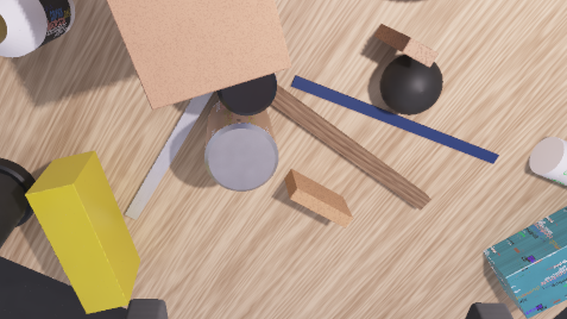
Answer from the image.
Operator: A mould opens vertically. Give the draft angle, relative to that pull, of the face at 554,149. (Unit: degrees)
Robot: 0
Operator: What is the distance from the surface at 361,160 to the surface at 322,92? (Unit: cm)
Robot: 9.8
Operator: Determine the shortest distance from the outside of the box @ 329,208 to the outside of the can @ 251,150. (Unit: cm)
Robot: 5.2
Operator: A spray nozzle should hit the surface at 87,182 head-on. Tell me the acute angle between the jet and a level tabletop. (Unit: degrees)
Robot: 0
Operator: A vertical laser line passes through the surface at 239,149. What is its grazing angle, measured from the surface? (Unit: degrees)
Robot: 90
